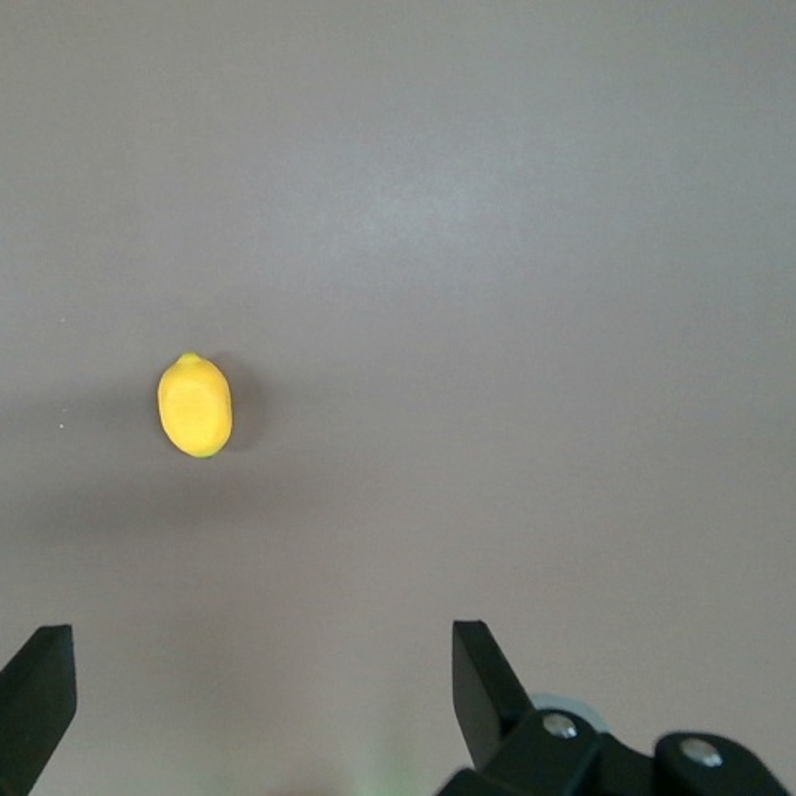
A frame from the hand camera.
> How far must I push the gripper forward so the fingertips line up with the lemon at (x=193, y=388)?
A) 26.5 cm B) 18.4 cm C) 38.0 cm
C
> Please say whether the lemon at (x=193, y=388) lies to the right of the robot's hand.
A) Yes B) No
B
